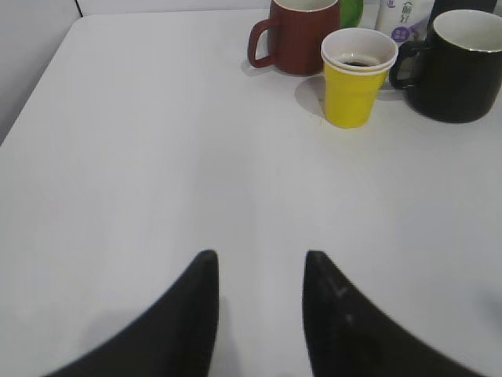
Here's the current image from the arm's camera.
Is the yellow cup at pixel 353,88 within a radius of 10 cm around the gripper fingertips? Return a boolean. False
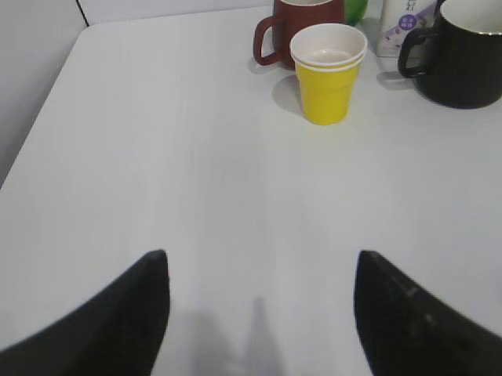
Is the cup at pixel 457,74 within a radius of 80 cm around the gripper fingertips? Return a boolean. True
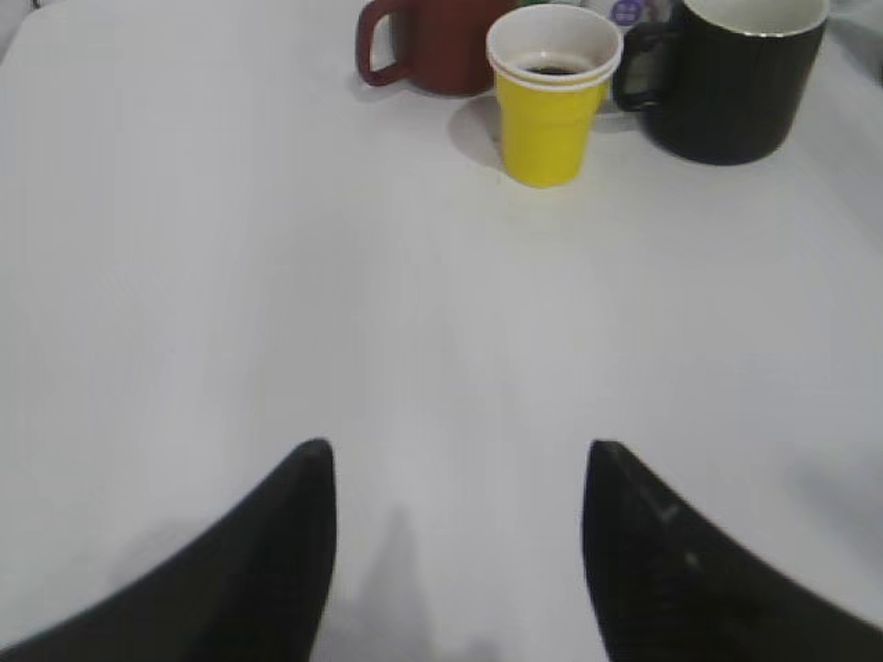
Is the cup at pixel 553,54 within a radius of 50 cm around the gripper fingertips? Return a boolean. True
